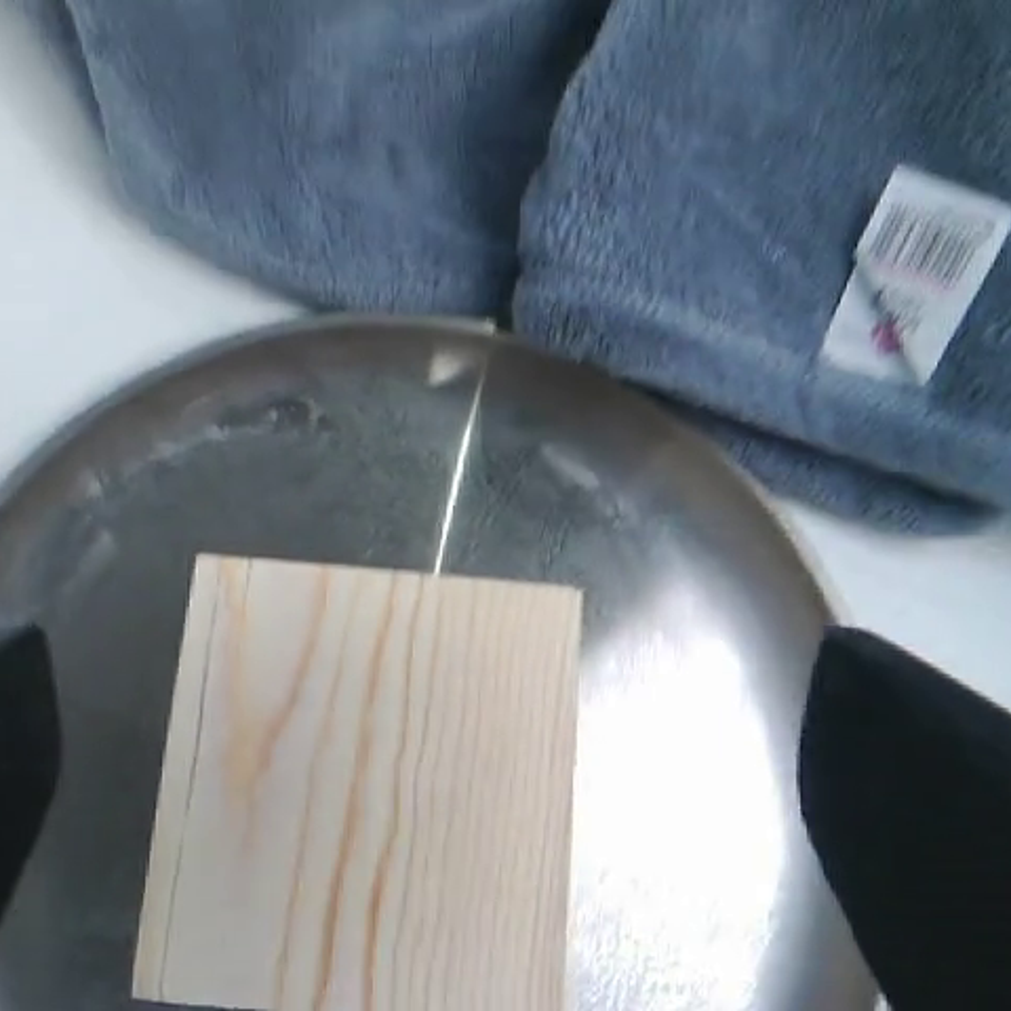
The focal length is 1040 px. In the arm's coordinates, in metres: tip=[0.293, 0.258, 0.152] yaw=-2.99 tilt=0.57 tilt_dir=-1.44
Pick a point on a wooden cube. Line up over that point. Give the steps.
Wooden cube: at (367, 780)
Going straight down, the gripper lands at: (411, 730)
Offset right in the picture ~ -0.007 m
Offset up in the picture ~ -0.009 m
Picture right, in the arm's axes = (cos(yaw), sin(yaw)) = (cos(-2.99), sin(-2.99)) = (-0.989, -0.151)
Picture up, in the arm's axes = (-sin(yaw), cos(yaw)) = (0.151, -0.989)
Move = offset right * picture right + offset up * picture up = -0.007 * (-0.989, -0.151) + (-0.009) * (0.151, -0.989) = (0.006, 0.010) m
Goal = tip + move = (0.293, 0.258) + (0.006, 0.010) = (0.299, 0.268) m
Distance to move = sqrt(0.006**2 + 0.010**2) = 0.012 m
Lined up to begin with (within 0.02 m)? 0.012 < 0.02, so yes
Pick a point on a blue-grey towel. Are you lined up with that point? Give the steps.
Blue-grey towel: at (694, 253)
Going straight down, the gripper lands at: (411, 730)
Offset right in the picture ~ 0.069 m
Offset up in the picture ~ 0.113 m
Picture right, in the arm's axes = (cos(yaw), sin(yaw)) = (cos(-2.99), sin(-2.99)) = (-0.989, -0.151)
Picture up, in the arm's axes = (-sin(yaw), cos(yaw)) = (0.151, -0.989)
Move = offset right * picture right + offset up * picture up = 0.069 * (-0.989, -0.151) + 0.113 * (0.151, -0.989) = (-0.051, -0.122) m
Goal = tip + move = (0.293, 0.258) + (-0.051, -0.122) = (0.242, 0.136) m
Distance to move = sqrt((-0.051)**2 + (-0.122)**2) = 0.132 m
Lined up (within 0.02 m)? 0.132 >= 0.02, so no
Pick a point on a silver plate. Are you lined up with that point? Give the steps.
Silver plate: at (251, 453)
Going straight down, the gripper lands at: (411, 730)
Offset right in the picture ~ -0.043 m
Offset up in the picture ~ 0.072 m
Picture right, in the arm's axes = (cos(yaw), sin(yaw)) = (cos(-2.99), sin(-2.99)) = (-0.989, -0.151)
Picture up, in the arm's axes = (-sin(yaw), cos(yaw)) = (0.151, -0.989)
Move = offset right * picture right + offset up * picture up = -0.043 * (-0.989, -0.151) + 0.072 * (0.151, -0.989) = (0.053, -0.065) m
Goal = tip + move = (0.293, 0.258) + (0.053, -0.065) = (0.346, 0.193) m
Distance to move = sqrt(0.053**2 + (-0.065)**2) = 0.084 m
Lined up (within 0.02 m)? 0.084 >= 0.02, so no
